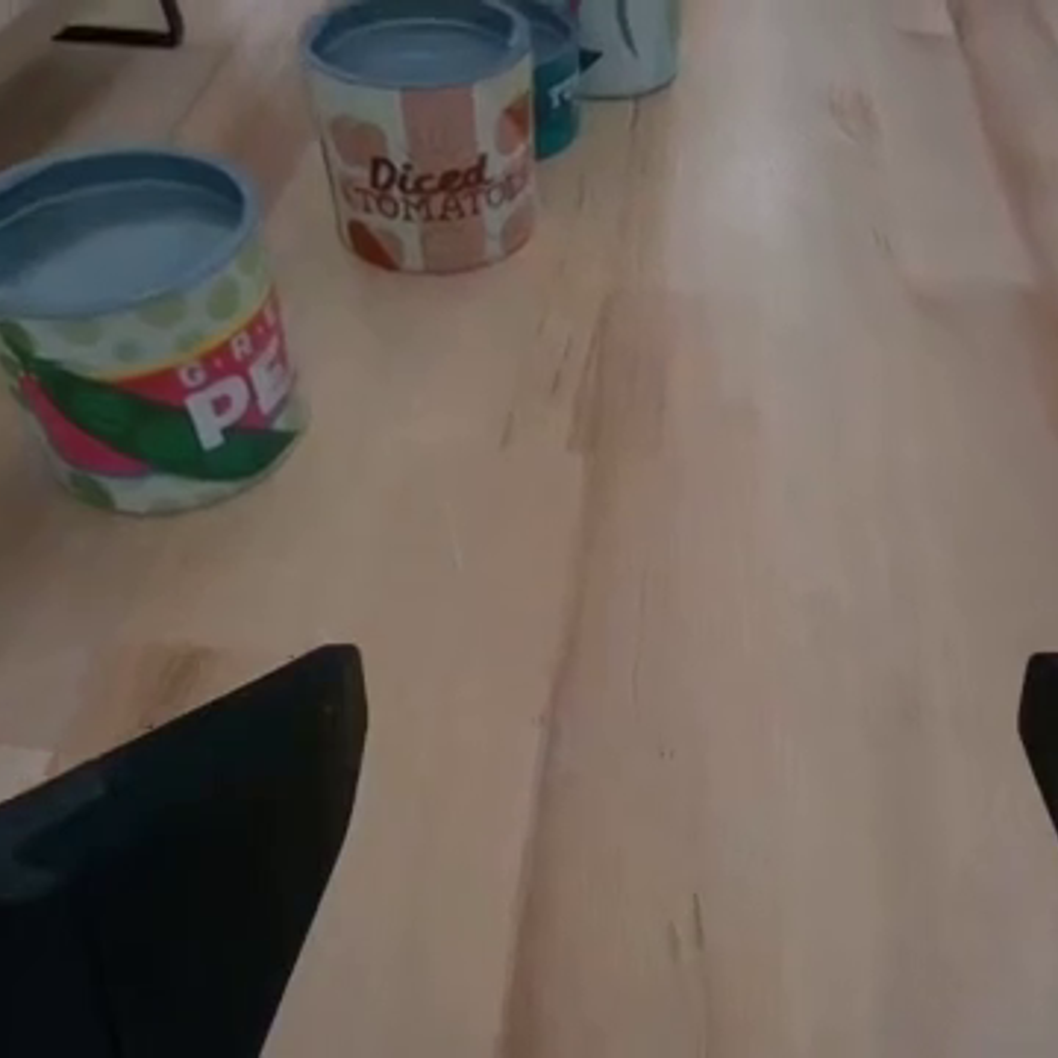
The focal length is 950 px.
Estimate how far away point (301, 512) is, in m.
0.23
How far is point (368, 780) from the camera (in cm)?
18.4
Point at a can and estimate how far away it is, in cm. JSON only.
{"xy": [98, 265], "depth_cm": 20.5}
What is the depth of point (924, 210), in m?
0.33
